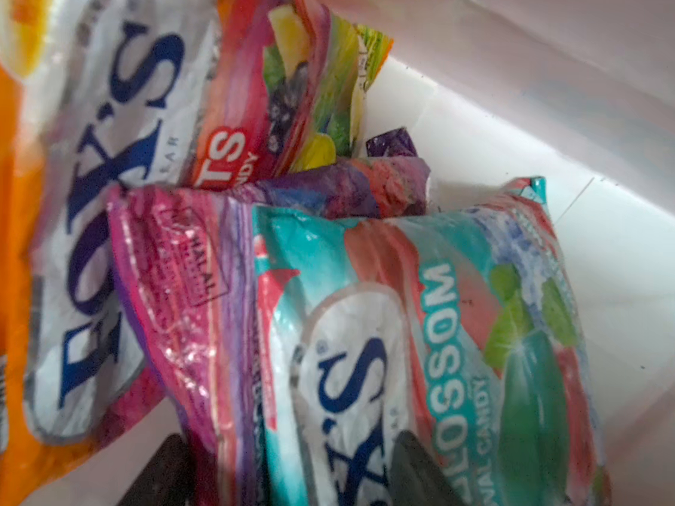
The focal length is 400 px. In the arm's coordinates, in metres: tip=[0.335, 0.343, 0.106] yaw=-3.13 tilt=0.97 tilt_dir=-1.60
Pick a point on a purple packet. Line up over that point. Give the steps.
Purple packet: pixel (185, 291)
Where the gripper would land: (286, 454)
Offset right in the image ≈ -0.022 m
Offset up in the image ≈ 0.027 m
Image right, in the arm's axes = (cos(yaw), sin(yaw)) = (cos(-3.13), sin(-3.13)) = (-1.000, -0.012)
Image up, in the arm's axes = (-sin(yaw), cos(yaw)) = (0.012, -1.000)
Move = offset right · image right + offset up · image up = -0.022 · (-1.000, -0.012) + 0.027 · (0.012, -1.000) = (0.022, -0.027) m
Goal = tip + move = (0.335, 0.343) + (0.022, -0.027) = (0.357, 0.316) m
Length of the move = √(0.022² + (-0.027)²) = 0.035 m
Lined up before moving (within 0.02 m)? 0.035 ≥ 0.02, so no
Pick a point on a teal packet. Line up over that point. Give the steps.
Teal packet: pixel (470, 354)
Where the gripper would land: (286, 454)
Offset right in the image ≈ 0.047 m
Offset up in the image ≈ 0.020 m
Image right, in the arm's axes = (cos(yaw), sin(yaw)) = (cos(-3.13), sin(-3.13)) = (-1.000, -0.012)
Image up, in the arm's axes = (-sin(yaw), cos(yaw)) = (0.012, -1.000)
Move = offset right · image right + offset up · image up = 0.047 · (-1.000, -0.012) + 0.020 · (0.012, -1.000) = (-0.047, -0.021) m
Goal = tip + move = (0.335, 0.343) + (-0.047, -0.021) = (0.288, 0.322) m
Length of the move = √((-0.047)² + (-0.021)²) = 0.051 m
Lined up before moving (within 0.02 m)? 0.051 ≥ 0.02, so no
